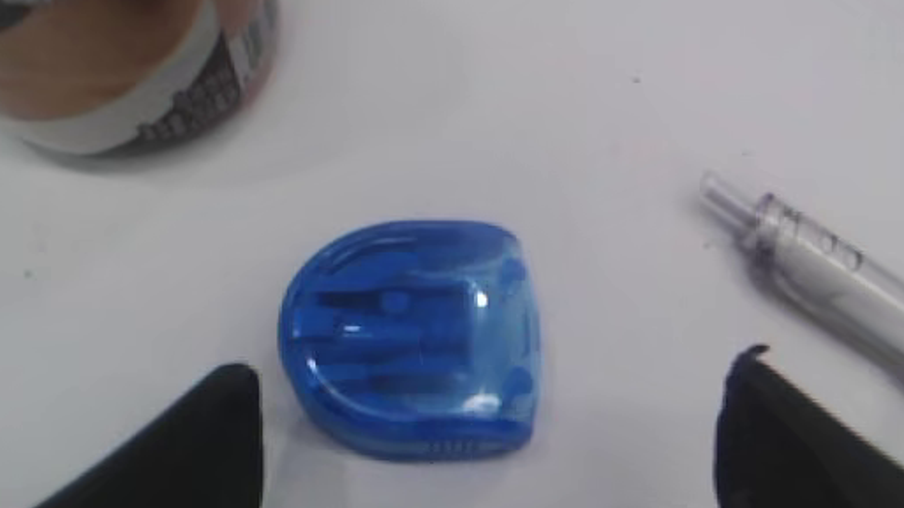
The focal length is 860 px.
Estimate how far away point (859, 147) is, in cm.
17.5
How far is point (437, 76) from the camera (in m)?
0.175
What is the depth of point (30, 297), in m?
0.148
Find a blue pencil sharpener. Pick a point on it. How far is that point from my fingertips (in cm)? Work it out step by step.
Where the fingertips would meet: at (491, 423), depth ≈ 12.0 cm
Blue pencil sharpener: at (409, 328), depth ≈ 13.4 cm
Forward = object depth - fingertip depth = 13.4 - 12.0 = 1.4 cm
Right of the fingertips ≈ -1.2 cm
Down from the fingertips ≈ -1.1 cm
Distance = √(forward² + right² + down²) = √(1.4² + (-1.2)² + (-1.1)²) = 2.1 cm
